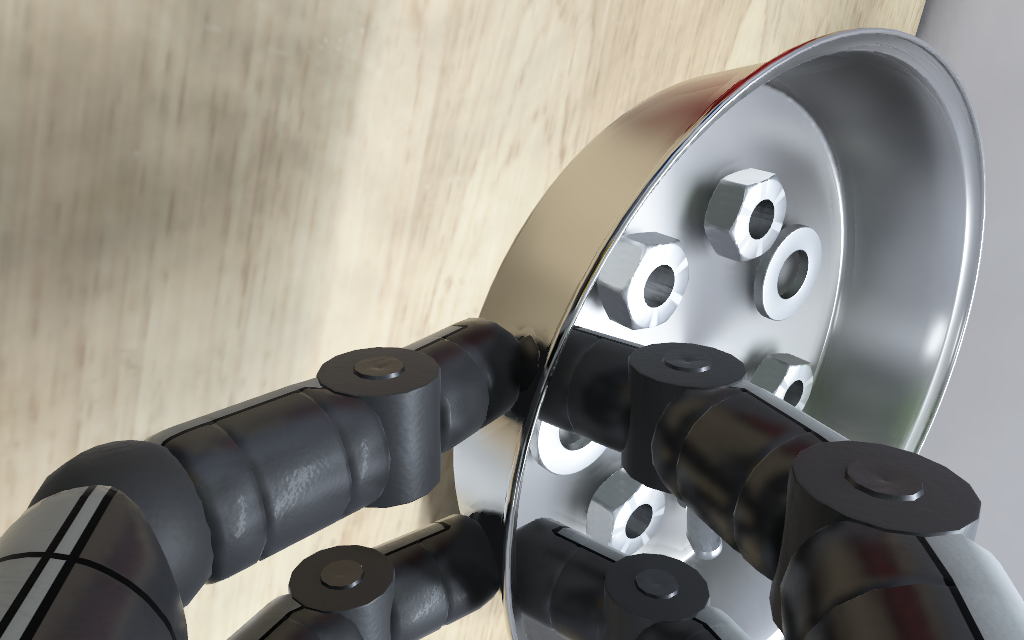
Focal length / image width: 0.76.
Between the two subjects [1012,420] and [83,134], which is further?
[1012,420]

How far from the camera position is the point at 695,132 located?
113mm

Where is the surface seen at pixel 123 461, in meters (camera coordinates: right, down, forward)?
(-0.039, 0.014, 0.079)

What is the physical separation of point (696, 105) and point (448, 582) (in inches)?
3.40

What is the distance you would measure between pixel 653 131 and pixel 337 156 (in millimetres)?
180

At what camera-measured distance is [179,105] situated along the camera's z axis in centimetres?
23.9

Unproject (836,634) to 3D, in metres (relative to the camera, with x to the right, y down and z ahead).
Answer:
(0.026, 0.025, 0.062)

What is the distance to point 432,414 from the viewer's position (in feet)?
0.336

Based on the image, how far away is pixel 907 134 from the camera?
17.6 cm

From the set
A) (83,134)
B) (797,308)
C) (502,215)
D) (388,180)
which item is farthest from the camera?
(502,215)

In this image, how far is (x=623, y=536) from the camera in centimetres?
17.3

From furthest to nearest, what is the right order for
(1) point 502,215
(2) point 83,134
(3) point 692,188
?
(1) point 502,215, (2) point 83,134, (3) point 692,188

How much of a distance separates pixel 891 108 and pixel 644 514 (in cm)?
10.4

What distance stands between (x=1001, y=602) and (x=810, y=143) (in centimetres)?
14.2

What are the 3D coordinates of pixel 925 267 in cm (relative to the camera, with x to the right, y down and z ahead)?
(10.5, -1.3, 20.1)

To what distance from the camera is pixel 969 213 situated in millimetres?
187

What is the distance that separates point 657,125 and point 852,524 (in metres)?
0.076

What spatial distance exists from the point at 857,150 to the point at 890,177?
11 mm

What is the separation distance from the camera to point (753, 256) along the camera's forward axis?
0.553 ft

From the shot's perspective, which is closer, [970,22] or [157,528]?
[157,528]

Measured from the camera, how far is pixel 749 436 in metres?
0.090

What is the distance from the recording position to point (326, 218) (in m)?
0.287
